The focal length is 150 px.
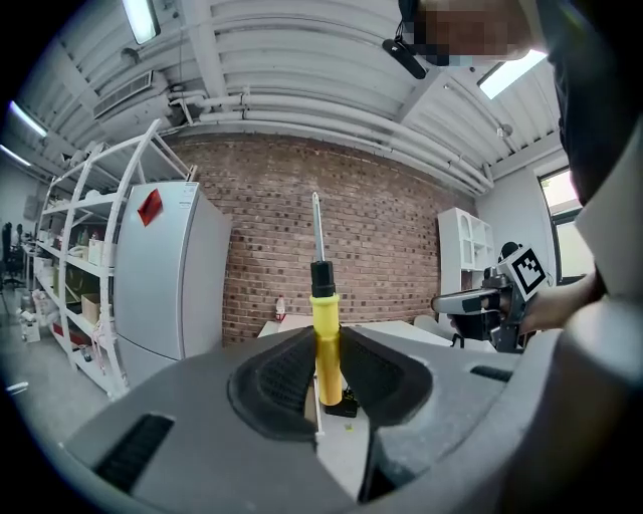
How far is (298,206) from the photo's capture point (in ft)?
4.824

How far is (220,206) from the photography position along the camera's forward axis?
1.359 m

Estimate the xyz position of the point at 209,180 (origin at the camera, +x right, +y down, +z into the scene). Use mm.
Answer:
(-1229, -814, 1377)

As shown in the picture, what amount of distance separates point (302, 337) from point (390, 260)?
1.628 m

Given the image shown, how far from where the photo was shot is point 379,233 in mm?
1561

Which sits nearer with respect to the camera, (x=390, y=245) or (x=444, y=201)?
(x=390, y=245)

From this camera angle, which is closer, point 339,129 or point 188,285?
point 188,285

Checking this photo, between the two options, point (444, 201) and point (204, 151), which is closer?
point (204, 151)

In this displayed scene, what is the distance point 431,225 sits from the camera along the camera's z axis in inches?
67.22

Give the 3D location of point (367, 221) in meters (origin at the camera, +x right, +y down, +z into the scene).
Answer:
(0.497, -0.341, 1.561)

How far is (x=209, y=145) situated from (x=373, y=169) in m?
2.117

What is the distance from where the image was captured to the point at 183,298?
644mm

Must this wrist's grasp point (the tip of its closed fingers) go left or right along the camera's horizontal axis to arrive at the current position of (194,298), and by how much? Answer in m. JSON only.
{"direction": "left", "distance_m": 0.764}

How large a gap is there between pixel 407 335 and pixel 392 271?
705 mm

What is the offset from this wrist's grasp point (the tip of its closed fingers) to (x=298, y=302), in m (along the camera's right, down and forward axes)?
(-0.202, 0.394, 1.226)

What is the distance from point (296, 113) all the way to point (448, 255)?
2327 millimetres

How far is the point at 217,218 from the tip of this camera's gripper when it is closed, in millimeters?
1151

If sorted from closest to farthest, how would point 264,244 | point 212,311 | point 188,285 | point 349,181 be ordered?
1. point 188,285
2. point 212,311
3. point 264,244
4. point 349,181

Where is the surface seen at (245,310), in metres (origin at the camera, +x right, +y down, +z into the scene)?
(-0.676, 0.521, 1.254)

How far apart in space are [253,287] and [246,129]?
74.43 inches

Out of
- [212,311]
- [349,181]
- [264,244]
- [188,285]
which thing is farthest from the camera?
[349,181]

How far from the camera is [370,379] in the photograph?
0.069 metres

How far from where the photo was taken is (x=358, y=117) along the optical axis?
122.8 cm

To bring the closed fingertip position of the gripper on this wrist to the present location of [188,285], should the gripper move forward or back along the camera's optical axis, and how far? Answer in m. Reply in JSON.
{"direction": "forward", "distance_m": 0.577}

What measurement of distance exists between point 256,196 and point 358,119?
54.15 inches

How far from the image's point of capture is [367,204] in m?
1.595

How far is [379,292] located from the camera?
4.777ft
